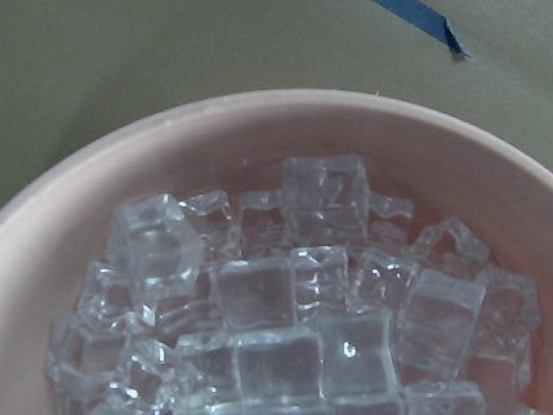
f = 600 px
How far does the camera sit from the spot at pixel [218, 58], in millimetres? About 246 millimetres.
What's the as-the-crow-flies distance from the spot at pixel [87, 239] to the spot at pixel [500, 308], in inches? About 5.1 inches.
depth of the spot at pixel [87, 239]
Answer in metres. About 0.178 metres.
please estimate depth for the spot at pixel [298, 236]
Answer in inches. About 7.5 inches.
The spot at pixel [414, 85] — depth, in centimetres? About 24.8 centimetres.
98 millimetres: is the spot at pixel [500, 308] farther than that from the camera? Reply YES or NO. YES.
